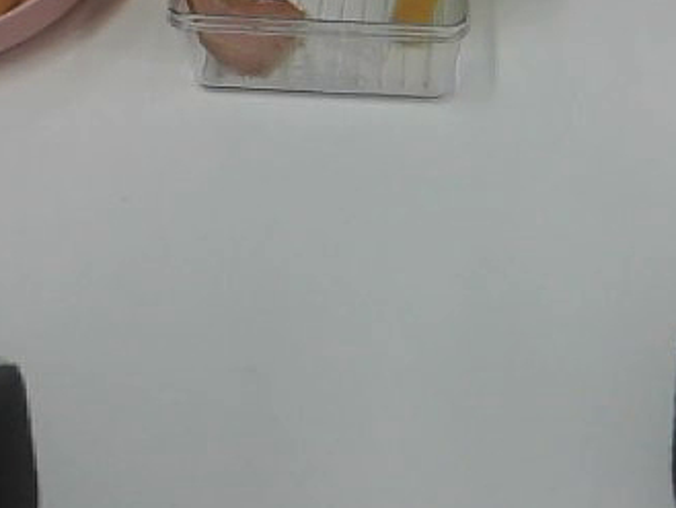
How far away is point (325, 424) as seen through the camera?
1.251ft

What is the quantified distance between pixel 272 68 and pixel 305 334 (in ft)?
0.433

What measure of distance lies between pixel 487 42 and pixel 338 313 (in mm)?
168

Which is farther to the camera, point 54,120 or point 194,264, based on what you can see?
point 54,120

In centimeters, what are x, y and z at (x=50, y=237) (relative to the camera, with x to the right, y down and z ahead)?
(-12.1, -0.7, 43.3)

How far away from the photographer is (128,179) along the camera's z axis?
450mm

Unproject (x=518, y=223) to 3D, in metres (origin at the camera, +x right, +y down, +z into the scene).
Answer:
(0.076, -0.013, 0.430)

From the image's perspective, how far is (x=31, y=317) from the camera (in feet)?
1.351

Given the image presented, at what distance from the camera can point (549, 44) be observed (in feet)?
1.603

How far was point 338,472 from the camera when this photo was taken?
1.218ft

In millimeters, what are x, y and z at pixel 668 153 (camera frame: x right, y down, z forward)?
(145, -44, 448)

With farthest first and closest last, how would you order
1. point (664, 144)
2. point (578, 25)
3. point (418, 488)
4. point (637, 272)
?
point (578, 25), point (664, 144), point (637, 272), point (418, 488)

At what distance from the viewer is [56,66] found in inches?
19.30

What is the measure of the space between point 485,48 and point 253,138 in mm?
122

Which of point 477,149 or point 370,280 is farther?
point 477,149

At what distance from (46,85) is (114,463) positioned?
0.645ft

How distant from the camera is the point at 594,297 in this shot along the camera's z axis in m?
0.408

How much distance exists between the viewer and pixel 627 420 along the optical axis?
37.9cm

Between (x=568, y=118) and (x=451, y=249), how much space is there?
9.2 cm

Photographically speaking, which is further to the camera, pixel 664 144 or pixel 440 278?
pixel 664 144

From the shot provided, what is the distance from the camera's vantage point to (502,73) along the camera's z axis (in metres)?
0.479

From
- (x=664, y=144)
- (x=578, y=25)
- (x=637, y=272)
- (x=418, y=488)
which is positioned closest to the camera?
(x=418, y=488)

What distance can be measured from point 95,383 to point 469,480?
0.143 meters
